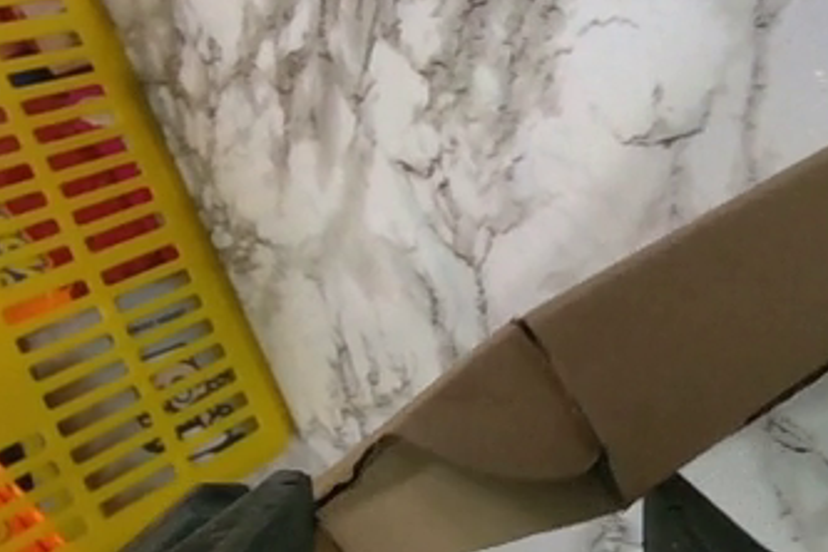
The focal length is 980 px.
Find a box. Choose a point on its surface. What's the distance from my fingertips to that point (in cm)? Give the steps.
Where the fingertips would meet: pixel (479, 497), depth ≈ 14.9 cm
Box: pixel (630, 374), depth ≈ 12.1 cm
Ahead = object depth − fingertip depth = 12.1 − 14.9 = -2.8 cm
Right of the fingertips ≈ 2.0 cm
Down from the fingertips ≈ -1.9 cm
Distance = √(ahead² + right² + down²) = √((-2.8)² + 2.0² + (-1.9)²) = 3.9 cm
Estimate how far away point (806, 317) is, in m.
0.135
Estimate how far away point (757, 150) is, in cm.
18.7
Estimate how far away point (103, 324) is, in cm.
48.8
